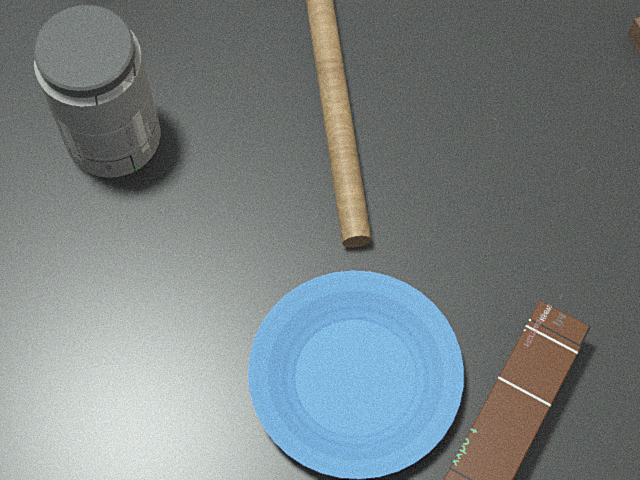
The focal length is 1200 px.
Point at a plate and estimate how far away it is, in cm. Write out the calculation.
Location: (355, 374)
Edges: (248, 375), (463, 375)
Span in the image = 463 − 248 = 215 px
True span ≈ 17.1 cm
Distance from the camera = focal length × true span / span in the image = 1200 × 17.1 / 215 = 95.4 cm
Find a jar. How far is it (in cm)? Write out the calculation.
Location: (97, 90)
Edges: (50, 110), (145, 71)
Span in the image = √((145 − 50)² + (110 − 71)²) = 103 px
True span ≈ 8.2 cm
Distance from the camera = focal length × true span / span in the image = 1200 × 8.2 / 103 = 95.5 cm
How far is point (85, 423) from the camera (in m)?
0.958
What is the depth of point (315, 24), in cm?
107.6
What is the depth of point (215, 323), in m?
0.991
